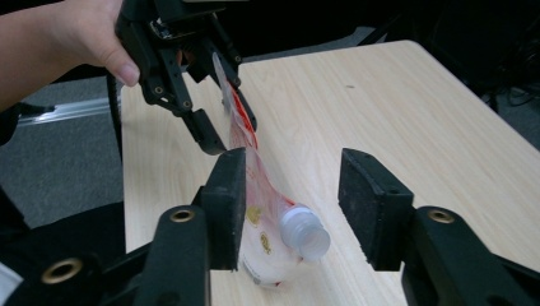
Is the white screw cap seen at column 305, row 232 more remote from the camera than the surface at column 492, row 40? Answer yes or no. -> no
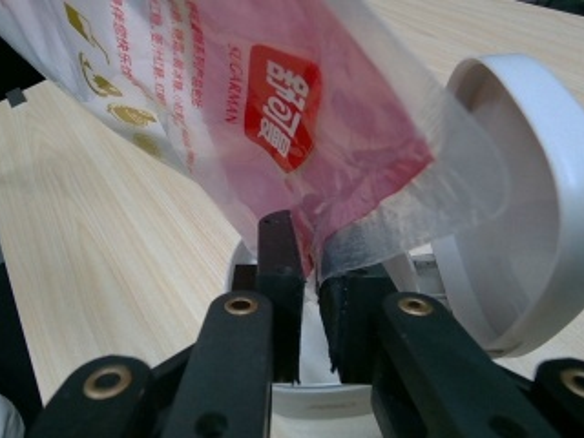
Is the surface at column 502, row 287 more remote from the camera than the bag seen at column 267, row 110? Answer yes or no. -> yes
